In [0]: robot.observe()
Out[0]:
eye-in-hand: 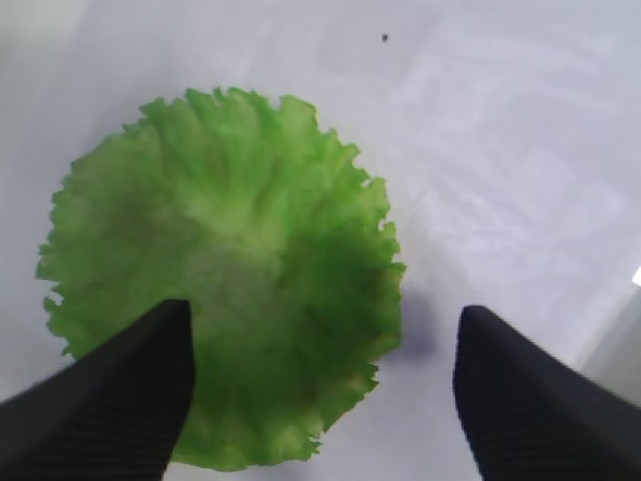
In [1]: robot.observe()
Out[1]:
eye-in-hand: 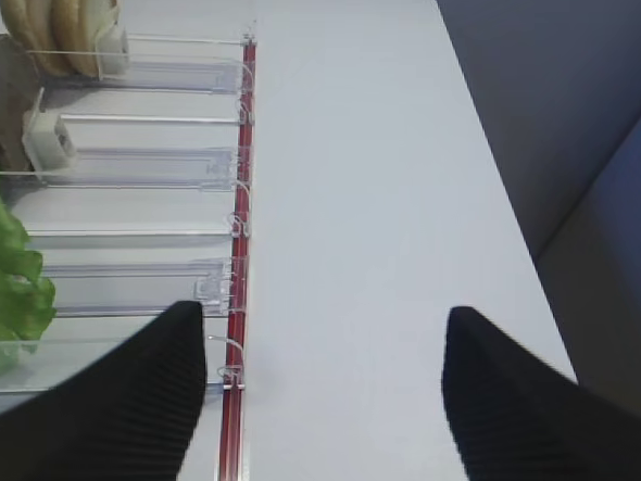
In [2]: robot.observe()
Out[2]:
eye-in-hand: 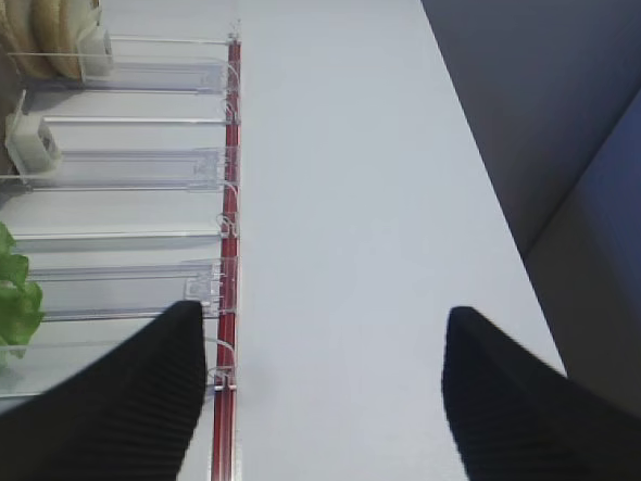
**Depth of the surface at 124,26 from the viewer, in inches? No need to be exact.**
20 in

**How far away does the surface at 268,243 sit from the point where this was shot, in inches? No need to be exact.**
14 in

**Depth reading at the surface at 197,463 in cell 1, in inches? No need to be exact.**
11 in

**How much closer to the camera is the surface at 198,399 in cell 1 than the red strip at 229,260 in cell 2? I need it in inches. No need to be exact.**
9 in

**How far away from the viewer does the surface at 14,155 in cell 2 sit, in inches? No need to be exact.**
14 in

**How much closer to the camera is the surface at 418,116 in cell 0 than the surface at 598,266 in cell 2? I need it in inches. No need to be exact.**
23 in

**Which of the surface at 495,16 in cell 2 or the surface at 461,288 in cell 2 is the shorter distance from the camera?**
The surface at 461,288 in cell 2

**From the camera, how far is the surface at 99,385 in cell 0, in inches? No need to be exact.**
3 in

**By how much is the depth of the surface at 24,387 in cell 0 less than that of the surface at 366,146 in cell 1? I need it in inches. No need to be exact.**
9 in

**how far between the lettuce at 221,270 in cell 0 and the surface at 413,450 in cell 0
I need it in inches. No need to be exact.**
3 in

